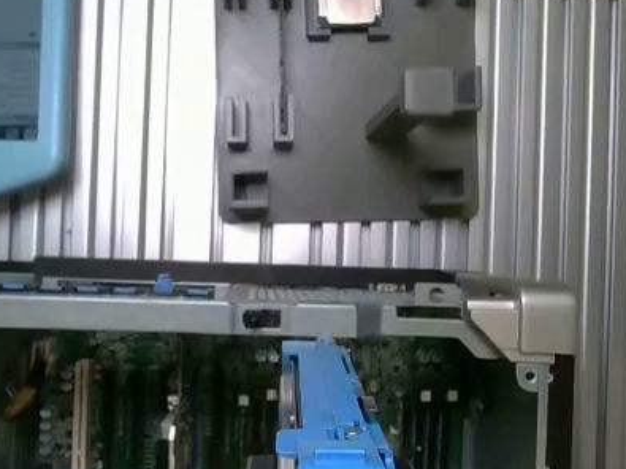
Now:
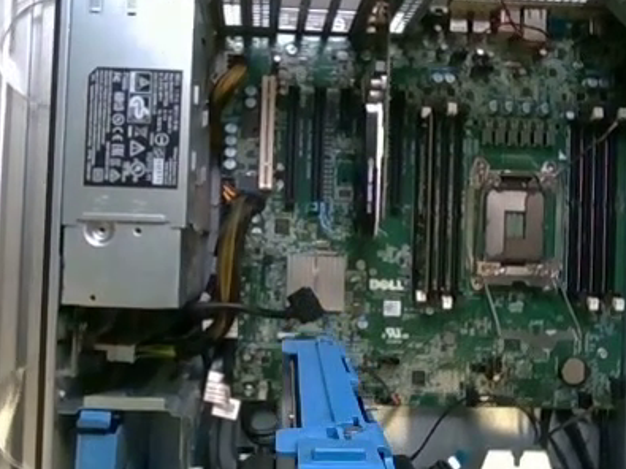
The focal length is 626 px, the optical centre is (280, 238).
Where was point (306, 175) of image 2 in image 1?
[126, 454]
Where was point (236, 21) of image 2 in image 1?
hidden
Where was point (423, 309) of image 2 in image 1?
out of view
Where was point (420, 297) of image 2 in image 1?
out of view
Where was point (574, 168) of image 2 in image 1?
[406, 444]
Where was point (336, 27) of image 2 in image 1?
hidden
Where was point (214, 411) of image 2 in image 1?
out of view
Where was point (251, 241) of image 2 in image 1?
out of view
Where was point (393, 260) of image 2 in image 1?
out of view
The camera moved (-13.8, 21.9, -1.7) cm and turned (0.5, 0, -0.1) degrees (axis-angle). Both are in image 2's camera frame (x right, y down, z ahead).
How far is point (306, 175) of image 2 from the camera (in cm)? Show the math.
Match in image 1: (126, 454)
Lens distortion: small
Without the rotation = (126, 454) rotated by (-0.5, 0, 0.1) degrees = (125, 460)
Parallax in y = 460 - 175 = 285 px
Pixels from centre = 460 - 238 = 222 px
Depth = (focal length * move down - pixels from centre * move ahead) / parallax = (626 * 21.9 - 222 * (-1.7)) / 285 = (13709.4 - (-377.4)) / 285 = 14086.8 / 285 = 49.4 cm
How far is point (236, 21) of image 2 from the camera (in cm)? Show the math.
Match in image 1: hidden, so can't triangulate
Estimated depth: about 46.9 cm
